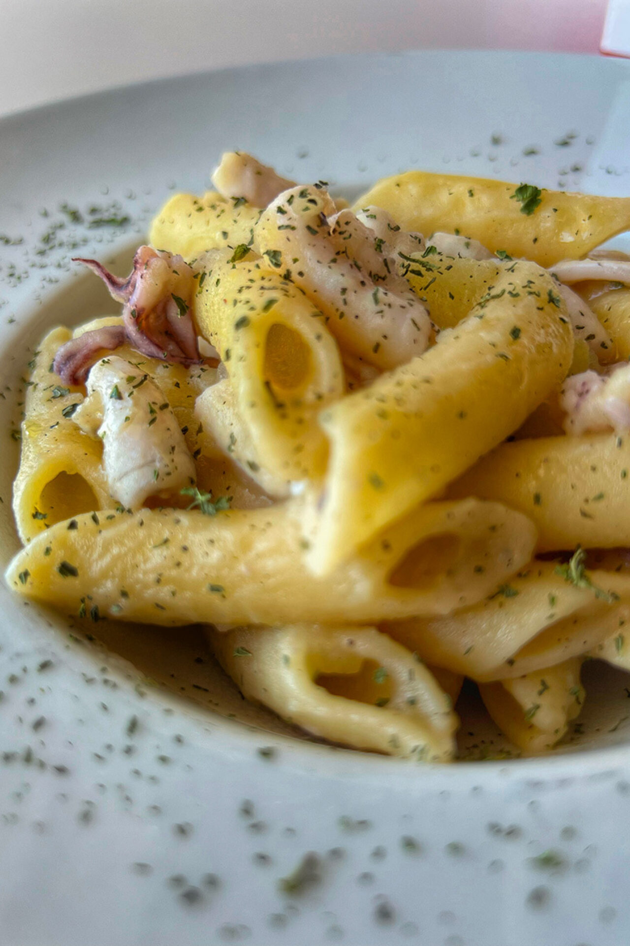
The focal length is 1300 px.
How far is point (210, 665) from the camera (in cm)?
14.6
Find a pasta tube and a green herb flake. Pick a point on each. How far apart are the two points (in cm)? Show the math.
Pasta tube: pixel (268, 564), depth ≈ 12.6 cm
Green herb flake: pixel (582, 577), depth ≈ 12.8 cm
Offset in the image plane ≈ 3.1 cm
Depth offset = 12.8 − 12.6 = 0.2 cm
Total distance = √(offset in the image plane² + depth offset²) = √(3.1² + 0.2²) = 3.1 cm
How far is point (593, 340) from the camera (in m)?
0.146
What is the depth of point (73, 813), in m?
0.115
